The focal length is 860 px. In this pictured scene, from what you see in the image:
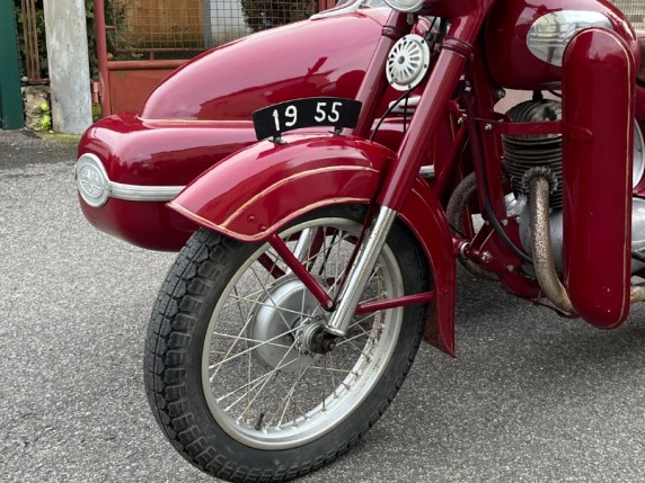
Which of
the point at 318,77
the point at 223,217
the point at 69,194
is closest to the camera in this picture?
the point at 223,217

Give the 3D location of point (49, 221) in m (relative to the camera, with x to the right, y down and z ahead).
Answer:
(-1.39, -0.11, 4.64)

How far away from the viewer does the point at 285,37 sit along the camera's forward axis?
110 inches

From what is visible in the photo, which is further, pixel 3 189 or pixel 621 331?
pixel 3 189

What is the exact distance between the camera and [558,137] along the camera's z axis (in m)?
2.45

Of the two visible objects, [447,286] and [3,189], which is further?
[3,189]

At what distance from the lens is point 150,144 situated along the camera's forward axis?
2.57 meters

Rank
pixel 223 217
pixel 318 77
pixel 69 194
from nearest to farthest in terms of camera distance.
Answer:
pixel 223 217 < pixel 318 77 < pixel 69 194

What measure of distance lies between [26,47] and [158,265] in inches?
147

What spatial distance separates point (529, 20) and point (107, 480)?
160cm

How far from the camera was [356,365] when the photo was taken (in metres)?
2.34

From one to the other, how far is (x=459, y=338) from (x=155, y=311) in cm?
139

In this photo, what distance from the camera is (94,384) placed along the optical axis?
2.80 meters

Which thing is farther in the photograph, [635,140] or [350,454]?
[635,140]

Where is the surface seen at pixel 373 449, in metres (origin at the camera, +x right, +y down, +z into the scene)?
(0.14, 0.56, 2.36)

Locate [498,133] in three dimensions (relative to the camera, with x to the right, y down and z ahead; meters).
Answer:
(0.50, -0.30, 2.39)

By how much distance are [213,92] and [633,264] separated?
142cm

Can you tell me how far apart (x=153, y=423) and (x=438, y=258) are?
3.13 feet

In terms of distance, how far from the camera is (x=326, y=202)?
200 cm

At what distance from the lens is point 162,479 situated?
2.26 meters

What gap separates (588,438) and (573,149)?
31.7 inches

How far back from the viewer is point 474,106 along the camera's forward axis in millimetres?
2353

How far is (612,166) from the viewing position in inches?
89.2
